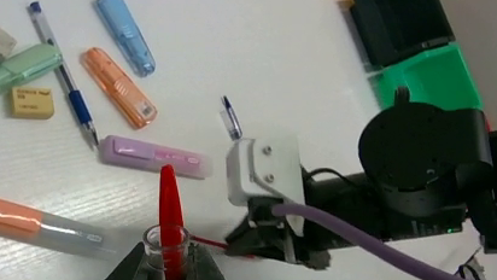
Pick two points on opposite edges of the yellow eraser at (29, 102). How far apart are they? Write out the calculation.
Actual size ≈ 3.1 cm
Opposite edges: (13, 101), (52, 104)
Apparent size = √((52 - 13)² + (104 - 101)²) = 39 px
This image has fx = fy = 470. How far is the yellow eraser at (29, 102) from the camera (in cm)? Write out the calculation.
Distance = focal length · actual size / apparent size = 470 · 3.1 / 39 = 37.4 cm
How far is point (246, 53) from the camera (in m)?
0.571
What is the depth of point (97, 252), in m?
0.389
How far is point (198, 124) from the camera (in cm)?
49.3
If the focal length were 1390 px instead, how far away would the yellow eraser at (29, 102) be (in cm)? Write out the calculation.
Distance = focal length · actual size / apparent size = 1390 · 3.1 / 39 = 110.5 cm
